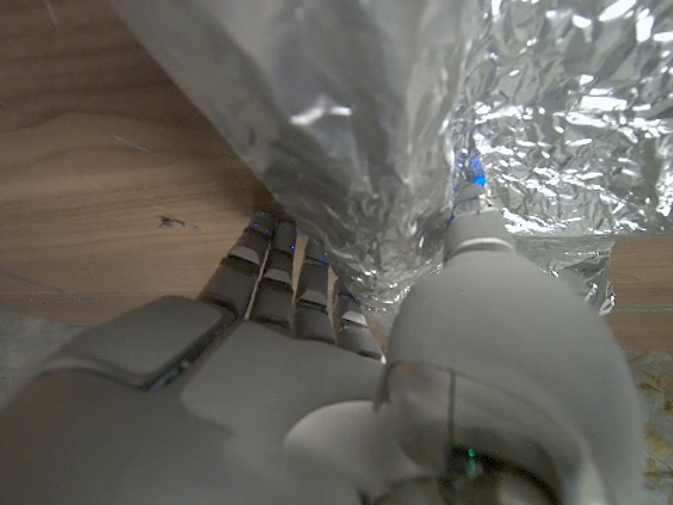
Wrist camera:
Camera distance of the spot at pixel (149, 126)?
4.3 in
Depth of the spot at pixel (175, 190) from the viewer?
5.3 in
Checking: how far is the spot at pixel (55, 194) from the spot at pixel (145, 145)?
2.6 in
